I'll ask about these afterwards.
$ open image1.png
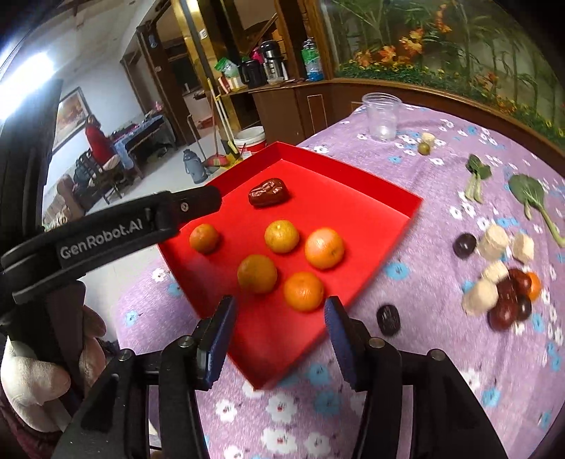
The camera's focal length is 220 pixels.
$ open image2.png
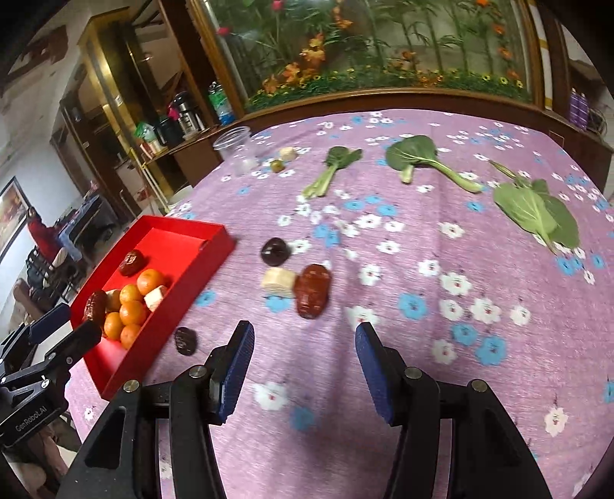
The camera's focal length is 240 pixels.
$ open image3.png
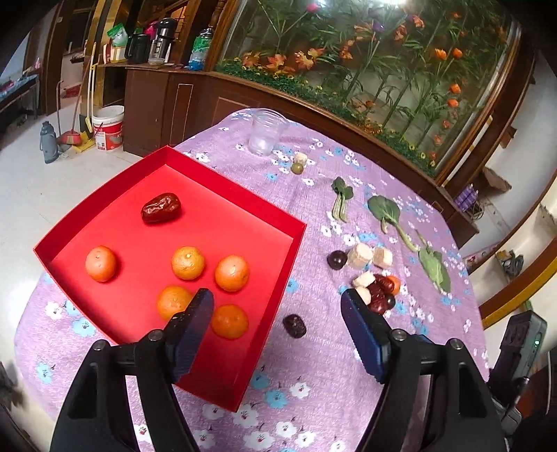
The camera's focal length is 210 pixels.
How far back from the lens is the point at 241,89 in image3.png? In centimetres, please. approximately 110.5 centimeters
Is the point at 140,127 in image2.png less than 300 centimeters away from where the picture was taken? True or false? true
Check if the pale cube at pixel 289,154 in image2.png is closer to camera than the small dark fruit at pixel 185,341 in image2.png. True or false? false
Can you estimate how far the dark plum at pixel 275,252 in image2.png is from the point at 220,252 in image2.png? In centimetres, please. approximately 7.5 centimeters
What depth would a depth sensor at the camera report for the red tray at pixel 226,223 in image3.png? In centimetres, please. approximately 26.8 centimeters
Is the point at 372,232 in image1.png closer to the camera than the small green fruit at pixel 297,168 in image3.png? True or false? true
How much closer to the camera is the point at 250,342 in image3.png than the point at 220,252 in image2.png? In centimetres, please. 7.1 centimeters
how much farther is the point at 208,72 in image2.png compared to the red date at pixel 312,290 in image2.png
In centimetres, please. approximately 94.7 centimeters
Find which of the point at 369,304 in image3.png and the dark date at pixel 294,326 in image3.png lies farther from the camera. the point at 369,304 in image3.png
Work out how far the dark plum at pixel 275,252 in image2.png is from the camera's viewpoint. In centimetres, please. approximately 22.5 centimeters
